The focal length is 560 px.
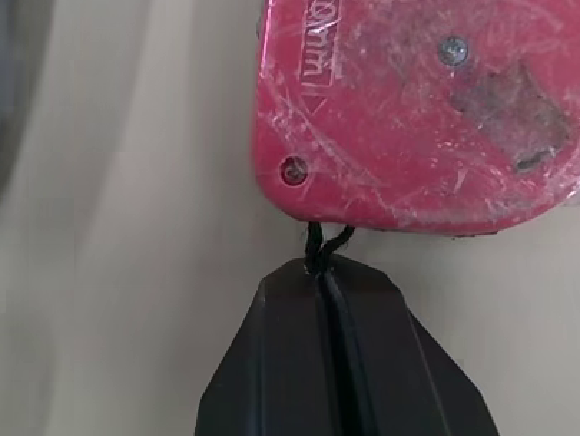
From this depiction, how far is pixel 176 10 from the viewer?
10.9cm

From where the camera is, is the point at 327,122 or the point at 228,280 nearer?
the point at 327,122

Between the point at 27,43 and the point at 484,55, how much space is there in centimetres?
8.3

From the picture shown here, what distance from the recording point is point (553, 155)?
8.5 centimetres

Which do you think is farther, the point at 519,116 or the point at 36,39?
the point at 36,39

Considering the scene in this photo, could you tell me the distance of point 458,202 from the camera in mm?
84

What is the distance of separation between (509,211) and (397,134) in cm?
2.0

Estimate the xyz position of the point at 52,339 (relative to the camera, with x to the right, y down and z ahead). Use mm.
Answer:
(-47, 24, 108)

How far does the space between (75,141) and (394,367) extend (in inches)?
2.98

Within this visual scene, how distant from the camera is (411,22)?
3.30 inches

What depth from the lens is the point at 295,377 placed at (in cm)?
6.5

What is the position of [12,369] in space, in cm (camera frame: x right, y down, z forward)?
(-5.5, 3.0, 10.8)

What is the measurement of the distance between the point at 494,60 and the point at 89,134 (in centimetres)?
7.4

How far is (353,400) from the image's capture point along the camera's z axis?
0.211 ft

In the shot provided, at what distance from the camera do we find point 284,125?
84 mm

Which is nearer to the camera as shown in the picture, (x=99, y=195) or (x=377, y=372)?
(x=377, y=372)

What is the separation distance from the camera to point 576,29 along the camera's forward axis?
0.279 feet

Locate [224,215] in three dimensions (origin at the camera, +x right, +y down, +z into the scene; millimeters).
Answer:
(-13, -1, 107)

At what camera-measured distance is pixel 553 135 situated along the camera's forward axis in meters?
0.085

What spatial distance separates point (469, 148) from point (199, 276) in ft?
0.176
